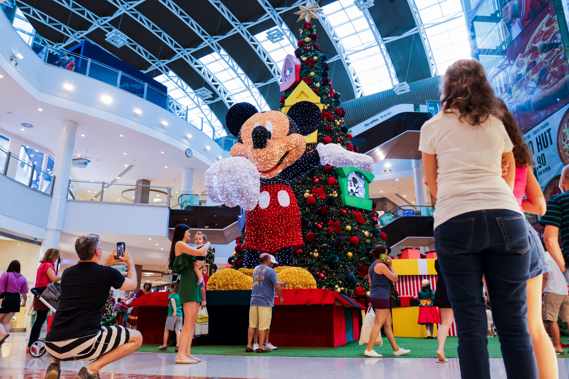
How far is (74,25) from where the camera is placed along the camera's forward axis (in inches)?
777

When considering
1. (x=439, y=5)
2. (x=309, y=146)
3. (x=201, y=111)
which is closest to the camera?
(x=309, y=146)

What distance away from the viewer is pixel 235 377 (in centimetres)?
279

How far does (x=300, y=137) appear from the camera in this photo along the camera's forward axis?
5.45 meters

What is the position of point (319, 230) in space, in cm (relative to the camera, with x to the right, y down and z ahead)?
(62, 72, 684)

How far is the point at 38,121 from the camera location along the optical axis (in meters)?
15.0

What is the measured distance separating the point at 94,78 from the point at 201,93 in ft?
30.5

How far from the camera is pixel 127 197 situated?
15.0m

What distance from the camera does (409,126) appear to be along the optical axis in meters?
18.2

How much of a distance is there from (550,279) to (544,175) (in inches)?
96.3

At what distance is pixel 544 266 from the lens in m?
1.50

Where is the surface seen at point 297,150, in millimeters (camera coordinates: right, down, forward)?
(180, -543, 5438)

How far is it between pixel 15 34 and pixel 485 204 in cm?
1447

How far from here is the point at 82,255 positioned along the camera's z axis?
251 cm

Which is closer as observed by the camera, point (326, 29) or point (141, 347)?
point (141, 347)

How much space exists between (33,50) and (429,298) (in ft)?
46.6

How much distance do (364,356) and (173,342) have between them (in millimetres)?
3024

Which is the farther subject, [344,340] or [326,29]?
[326,29]

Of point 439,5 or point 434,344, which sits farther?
point 439,5

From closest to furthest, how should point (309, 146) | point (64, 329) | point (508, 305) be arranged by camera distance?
point (508, 305) → point (64, 329) → point (309, 146)

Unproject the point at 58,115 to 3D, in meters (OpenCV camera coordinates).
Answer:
(-8.34, -2.73, 14.42)

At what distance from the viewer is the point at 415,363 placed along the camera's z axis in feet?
12.0

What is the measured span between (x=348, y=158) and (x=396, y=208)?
12.7 meters
